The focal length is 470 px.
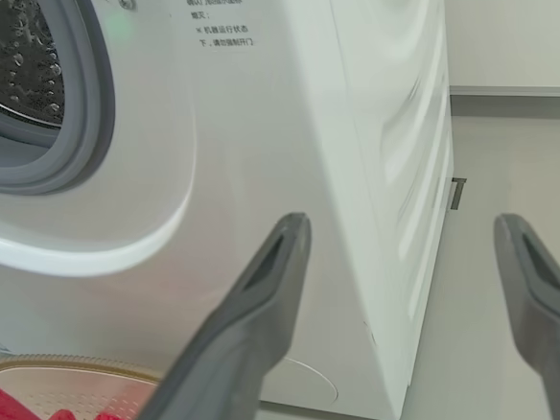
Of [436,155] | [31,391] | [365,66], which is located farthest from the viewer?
[436,155]

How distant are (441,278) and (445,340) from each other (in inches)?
4.13

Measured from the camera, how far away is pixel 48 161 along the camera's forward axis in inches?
15.70

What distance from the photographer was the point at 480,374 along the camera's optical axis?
1.715ft

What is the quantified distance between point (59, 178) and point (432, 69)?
432 mm

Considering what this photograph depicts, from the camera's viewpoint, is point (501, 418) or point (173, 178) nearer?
point (173, 178)

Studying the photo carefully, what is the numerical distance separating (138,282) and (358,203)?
220 mm

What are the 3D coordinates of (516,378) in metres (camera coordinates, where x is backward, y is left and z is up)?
(-0.504, -0.269, -0.197)

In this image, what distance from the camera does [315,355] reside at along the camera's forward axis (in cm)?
43.0

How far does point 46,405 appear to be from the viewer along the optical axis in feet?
1.826

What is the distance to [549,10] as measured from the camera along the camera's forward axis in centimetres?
71.5

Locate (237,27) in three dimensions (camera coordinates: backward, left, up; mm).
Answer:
(-240, 21, 90)

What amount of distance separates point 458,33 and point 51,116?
25.76 inches

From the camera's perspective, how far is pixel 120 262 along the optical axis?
437mm

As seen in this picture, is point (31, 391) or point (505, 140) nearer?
point (31, 391)

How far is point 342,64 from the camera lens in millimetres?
290

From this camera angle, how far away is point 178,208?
0.355 m

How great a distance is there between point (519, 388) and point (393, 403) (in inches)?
6.44

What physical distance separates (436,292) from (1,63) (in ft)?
1.792

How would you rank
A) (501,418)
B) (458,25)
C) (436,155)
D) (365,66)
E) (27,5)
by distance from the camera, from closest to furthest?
(365,66) → (27,5) → (501,418) → (436,155) → (458,25)

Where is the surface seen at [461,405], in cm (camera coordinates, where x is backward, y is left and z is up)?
(-50.2, -20.0, -22.1)

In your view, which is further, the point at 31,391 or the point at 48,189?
the point at 31,391

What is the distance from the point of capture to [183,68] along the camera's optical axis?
0.268 meters
